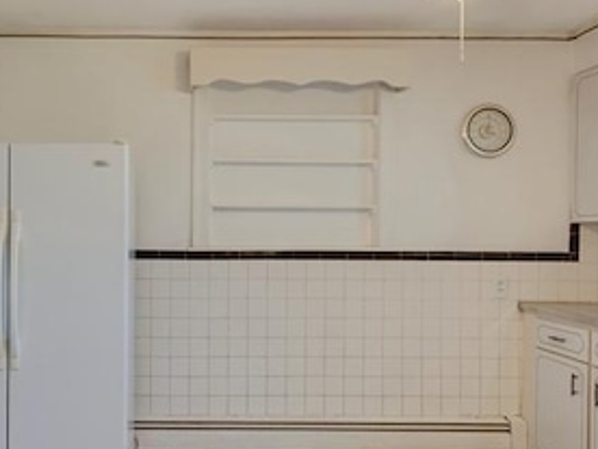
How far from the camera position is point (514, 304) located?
3798 millimetres

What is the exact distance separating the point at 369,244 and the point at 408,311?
0.44 m

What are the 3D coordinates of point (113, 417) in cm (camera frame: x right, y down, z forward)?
(-82, 85, 258)

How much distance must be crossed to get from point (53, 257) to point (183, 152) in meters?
1.14

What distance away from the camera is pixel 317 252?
3.57m

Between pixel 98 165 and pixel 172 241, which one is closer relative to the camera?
pixel 98 165

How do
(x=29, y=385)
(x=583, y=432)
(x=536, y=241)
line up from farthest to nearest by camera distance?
1. (x=536, y=241)
2. (x=583, y=432)
3. (x=29, y=385)

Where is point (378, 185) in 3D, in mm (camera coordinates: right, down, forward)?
(416, -221, 3632)

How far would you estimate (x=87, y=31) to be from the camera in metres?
3.25

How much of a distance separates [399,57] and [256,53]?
79 centimetres

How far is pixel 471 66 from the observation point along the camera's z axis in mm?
3762

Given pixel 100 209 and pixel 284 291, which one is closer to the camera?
pixel 100 209

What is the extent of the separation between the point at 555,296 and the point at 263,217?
5.64 ft

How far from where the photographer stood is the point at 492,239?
3.79m

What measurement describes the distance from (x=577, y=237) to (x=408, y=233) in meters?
0.95

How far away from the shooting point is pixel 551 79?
12.6 feet

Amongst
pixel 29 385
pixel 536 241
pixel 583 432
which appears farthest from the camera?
pixel 536 241

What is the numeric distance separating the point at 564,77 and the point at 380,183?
4.02 feet

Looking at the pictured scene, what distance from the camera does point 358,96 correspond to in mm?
3652

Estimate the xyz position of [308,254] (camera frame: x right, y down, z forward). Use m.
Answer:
(0.03, 0.17, 3.57)

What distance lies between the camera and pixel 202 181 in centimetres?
343

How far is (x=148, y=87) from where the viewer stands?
3.37 metres

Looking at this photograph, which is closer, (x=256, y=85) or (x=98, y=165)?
(x=98, y=165)
